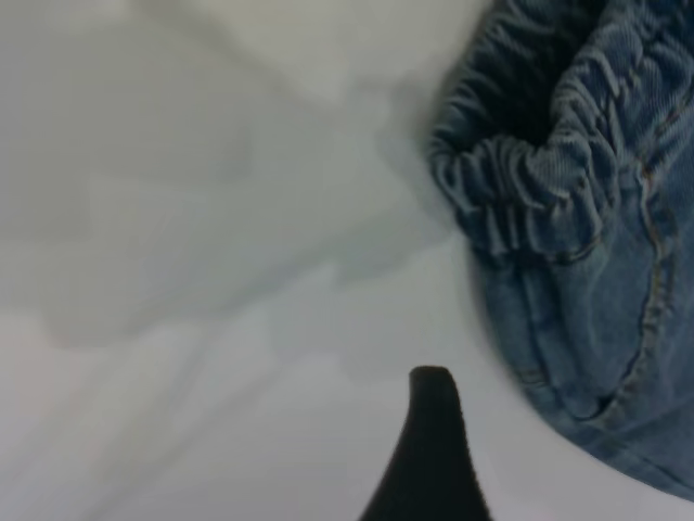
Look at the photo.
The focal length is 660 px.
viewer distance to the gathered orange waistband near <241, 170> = Not in the image.
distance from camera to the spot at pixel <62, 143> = 14.3 centimeters.
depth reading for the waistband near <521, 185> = 16.2 centimeters.
